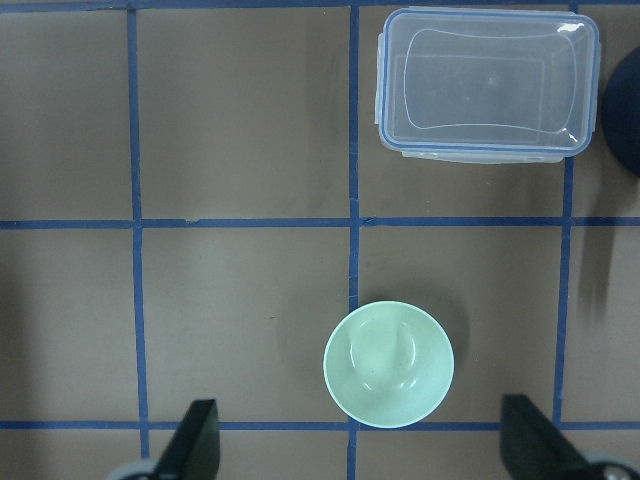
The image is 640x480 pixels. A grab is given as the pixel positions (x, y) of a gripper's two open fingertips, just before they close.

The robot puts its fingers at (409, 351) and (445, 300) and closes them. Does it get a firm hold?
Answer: Yes

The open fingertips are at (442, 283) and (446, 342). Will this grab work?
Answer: No

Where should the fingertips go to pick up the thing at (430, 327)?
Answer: [[333, 415], [370, 366]]

